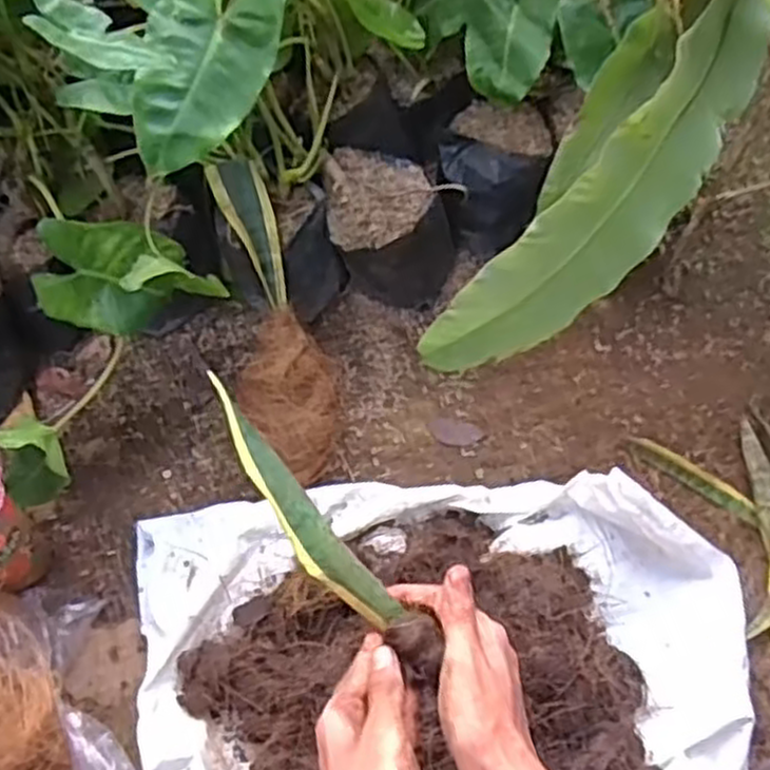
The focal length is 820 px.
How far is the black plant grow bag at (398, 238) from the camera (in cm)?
77.5
